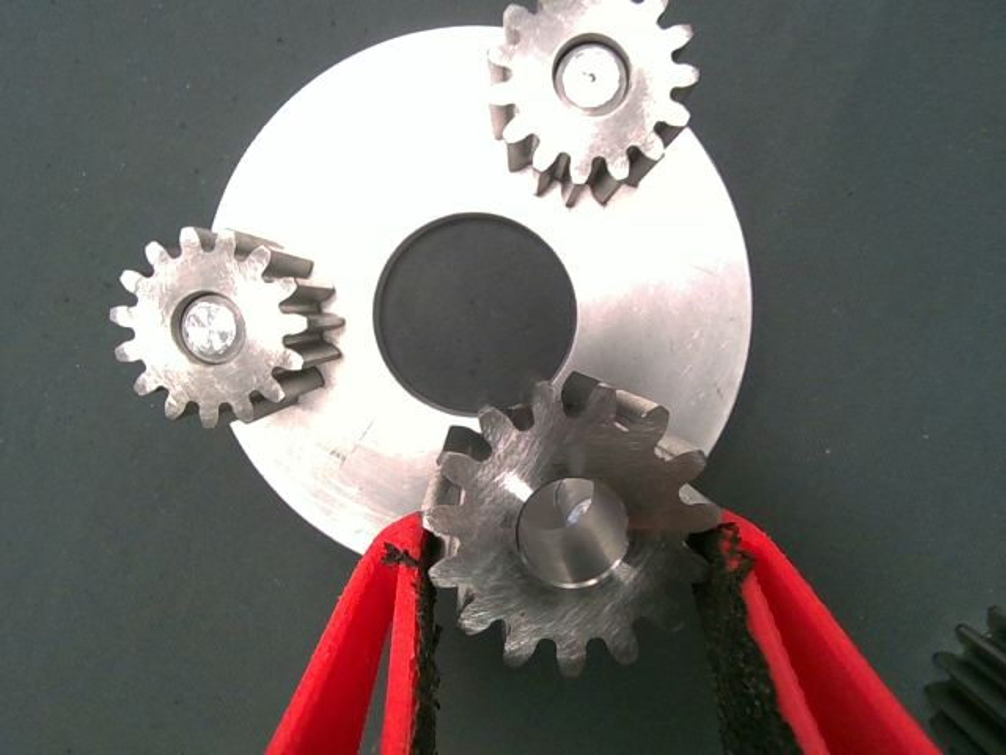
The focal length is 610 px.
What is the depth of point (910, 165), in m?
0.15
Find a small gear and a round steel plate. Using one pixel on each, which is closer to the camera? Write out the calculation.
Small gear: pixel (588, 77), depth ≈ 12.1 cm
Round steel plate: pixel (382, 150), depth ≈ 14.4 cm
Comparison: 12.1 < 14.4
Answer: small gear
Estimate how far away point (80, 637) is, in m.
0.17
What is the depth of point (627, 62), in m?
0.12
